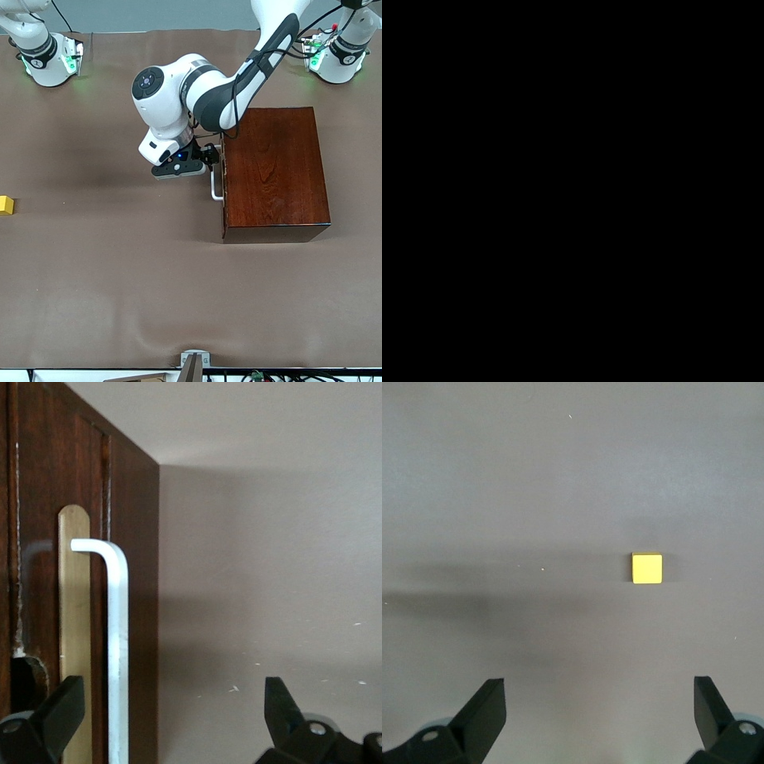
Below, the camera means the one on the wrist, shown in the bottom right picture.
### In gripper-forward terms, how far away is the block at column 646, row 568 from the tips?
It's 39.0cm.

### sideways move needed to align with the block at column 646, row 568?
5.8cm to the right to line up with the block at column 646, row 568.

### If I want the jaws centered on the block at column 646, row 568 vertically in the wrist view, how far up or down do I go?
Target offset 1.2cm up.

